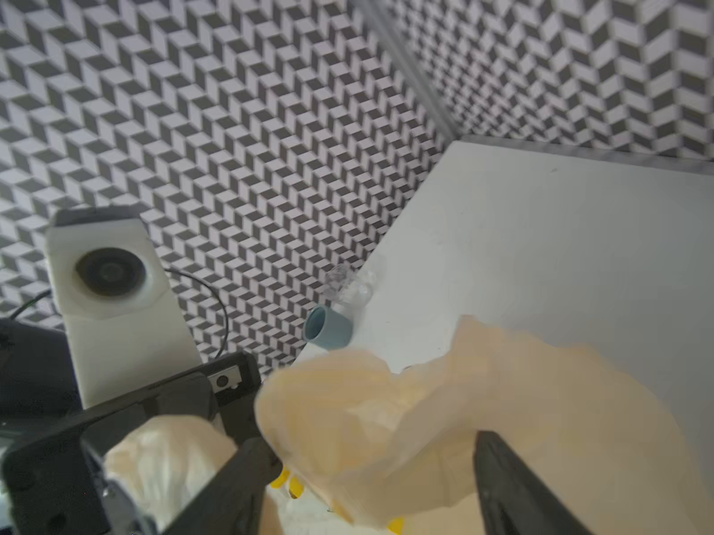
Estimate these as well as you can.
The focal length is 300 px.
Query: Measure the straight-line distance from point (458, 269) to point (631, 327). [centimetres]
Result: 21.8
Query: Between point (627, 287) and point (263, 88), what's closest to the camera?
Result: point (627, 287)
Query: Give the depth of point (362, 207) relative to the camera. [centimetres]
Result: 67.6
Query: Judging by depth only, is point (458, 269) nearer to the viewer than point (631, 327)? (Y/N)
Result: N.
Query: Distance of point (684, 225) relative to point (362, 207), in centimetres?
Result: 48.3
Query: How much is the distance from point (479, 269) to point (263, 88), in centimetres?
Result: 44.9
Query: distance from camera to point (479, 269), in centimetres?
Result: 47.2
